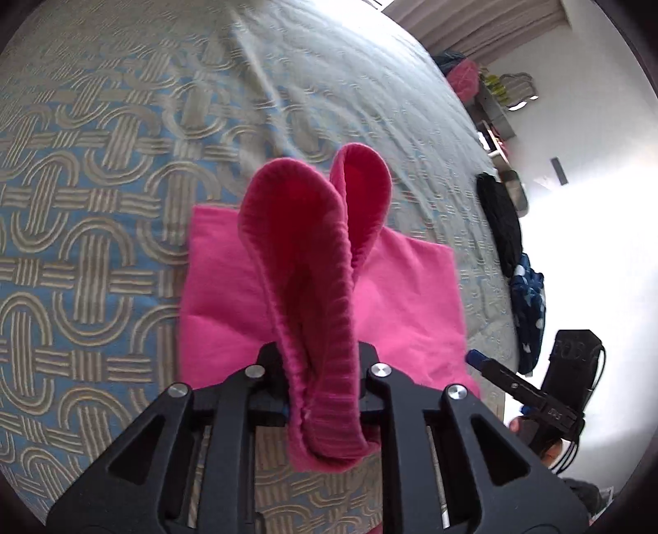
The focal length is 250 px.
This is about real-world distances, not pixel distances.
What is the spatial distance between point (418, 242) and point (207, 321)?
222mm

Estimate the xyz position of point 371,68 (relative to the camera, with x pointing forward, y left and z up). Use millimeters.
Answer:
(415, -115, 413)

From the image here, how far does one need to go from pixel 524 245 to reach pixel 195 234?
2517 mm

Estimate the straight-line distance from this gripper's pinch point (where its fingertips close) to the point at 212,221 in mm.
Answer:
101

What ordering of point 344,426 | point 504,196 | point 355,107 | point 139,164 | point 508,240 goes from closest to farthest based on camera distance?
point 344,426
point 139,164
point 355,107
point 508,240
point 504,196

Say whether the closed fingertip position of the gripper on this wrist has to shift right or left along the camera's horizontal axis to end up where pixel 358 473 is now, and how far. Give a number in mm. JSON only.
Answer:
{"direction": "right", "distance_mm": 40}

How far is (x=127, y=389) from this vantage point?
0.114 m

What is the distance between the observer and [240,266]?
0.535ft

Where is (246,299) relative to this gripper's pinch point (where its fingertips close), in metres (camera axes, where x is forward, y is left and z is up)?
(0.029, 0.046, 0.010)

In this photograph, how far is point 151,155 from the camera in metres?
0.164

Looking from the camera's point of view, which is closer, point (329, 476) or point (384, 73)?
point (329, 476)

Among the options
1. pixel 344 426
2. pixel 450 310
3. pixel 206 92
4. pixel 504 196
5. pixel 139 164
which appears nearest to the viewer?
pixel 344 426

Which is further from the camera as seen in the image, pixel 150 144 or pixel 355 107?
pixel 355 107

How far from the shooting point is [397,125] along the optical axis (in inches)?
15.02

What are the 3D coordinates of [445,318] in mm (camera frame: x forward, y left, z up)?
(255, -145, -64)

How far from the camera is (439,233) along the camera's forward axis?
353 millimetres

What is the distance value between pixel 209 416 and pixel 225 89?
0.295 meters

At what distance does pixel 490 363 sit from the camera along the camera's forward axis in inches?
6.83

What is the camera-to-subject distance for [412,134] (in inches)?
15.96

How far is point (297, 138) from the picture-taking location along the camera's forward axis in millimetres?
253

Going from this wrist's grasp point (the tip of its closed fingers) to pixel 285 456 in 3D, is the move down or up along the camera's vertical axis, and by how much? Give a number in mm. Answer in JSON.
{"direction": "down", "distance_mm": 119}

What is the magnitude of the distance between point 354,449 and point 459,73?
237.7cm

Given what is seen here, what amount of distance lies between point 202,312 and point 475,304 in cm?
42.2

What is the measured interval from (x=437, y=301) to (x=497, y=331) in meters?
0.315

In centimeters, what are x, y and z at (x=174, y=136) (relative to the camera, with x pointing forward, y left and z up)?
(18.0, 12.7, 11.2)

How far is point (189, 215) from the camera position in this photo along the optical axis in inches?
6.91

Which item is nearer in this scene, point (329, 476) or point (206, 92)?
point (329, 476)
